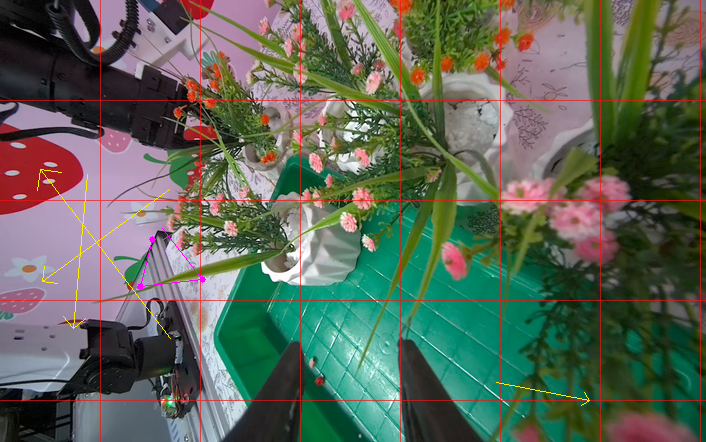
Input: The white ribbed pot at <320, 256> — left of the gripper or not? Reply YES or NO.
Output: YES
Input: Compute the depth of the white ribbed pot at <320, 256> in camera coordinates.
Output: approx. 24.1 cm
